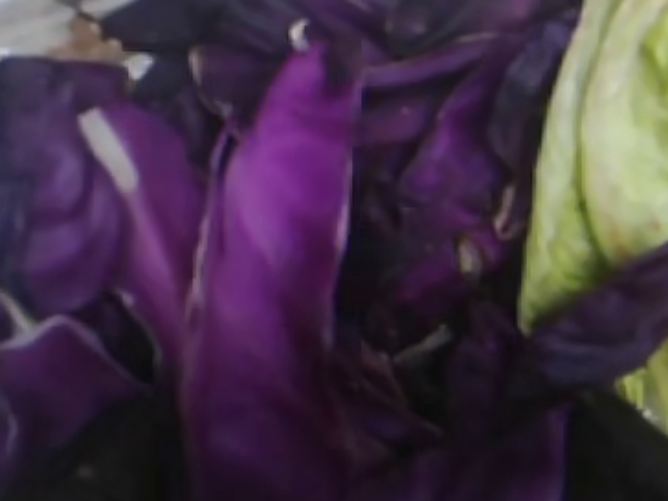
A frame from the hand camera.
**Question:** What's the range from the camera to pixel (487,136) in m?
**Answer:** 0.134 m

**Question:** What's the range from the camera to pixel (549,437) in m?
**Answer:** 0.134 m

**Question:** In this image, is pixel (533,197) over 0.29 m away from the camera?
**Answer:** No

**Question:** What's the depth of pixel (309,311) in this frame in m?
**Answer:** 0.118 m

